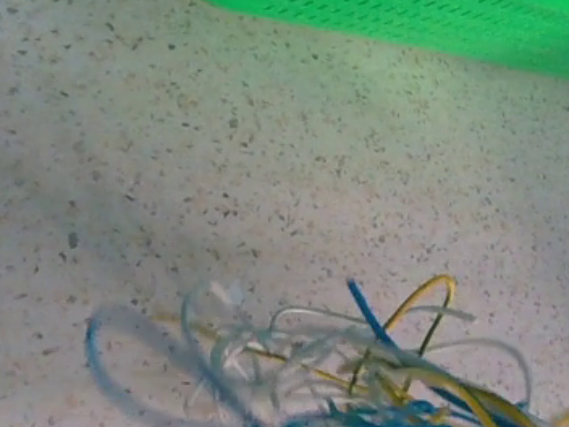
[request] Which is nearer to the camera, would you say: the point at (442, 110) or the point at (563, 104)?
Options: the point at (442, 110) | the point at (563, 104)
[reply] the point at (442, 110)
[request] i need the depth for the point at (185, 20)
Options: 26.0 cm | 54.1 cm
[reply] 26.0 cm
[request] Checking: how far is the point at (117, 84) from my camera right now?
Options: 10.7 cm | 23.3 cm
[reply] 23.3 cm
